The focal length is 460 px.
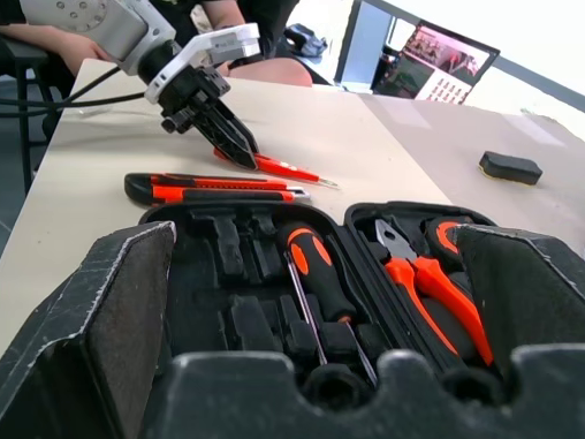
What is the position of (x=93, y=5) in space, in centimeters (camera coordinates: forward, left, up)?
(35.1, 15.5, 16.8)

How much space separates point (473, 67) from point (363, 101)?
0.399 meters

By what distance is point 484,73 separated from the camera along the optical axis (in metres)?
0.921

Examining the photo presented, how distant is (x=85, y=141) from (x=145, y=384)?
39.0 centimetres

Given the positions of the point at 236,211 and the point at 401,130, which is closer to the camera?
the point at 236,211

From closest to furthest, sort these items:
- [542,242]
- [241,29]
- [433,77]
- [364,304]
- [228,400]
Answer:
[228,400]
[542,242]
[364,304]
[241,29]
[433,77]

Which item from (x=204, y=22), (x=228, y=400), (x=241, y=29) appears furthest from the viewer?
(x=204, y=22)

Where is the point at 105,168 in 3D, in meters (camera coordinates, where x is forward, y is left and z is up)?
(0.383, 0.159, 0.044)

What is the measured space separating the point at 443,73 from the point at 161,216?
881 millimetres

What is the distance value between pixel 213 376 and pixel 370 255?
26.7 centimetres

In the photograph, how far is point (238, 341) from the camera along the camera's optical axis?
235mm

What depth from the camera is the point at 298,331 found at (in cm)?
24.7

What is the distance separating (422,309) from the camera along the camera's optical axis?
0.274 meters

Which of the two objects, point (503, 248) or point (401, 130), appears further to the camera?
point (401, 130)

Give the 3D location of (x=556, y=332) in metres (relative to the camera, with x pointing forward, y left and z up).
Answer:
(0.067, -0.039, -0.017)

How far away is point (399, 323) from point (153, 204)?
0.204m

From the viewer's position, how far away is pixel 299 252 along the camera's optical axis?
0.304 metres

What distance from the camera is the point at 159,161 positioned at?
0.411 m

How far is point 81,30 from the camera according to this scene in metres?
0.365

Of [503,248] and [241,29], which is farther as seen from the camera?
[241,29]

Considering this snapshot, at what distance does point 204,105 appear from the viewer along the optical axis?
404 mm

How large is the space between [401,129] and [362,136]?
81mm

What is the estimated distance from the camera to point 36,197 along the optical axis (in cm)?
33.4
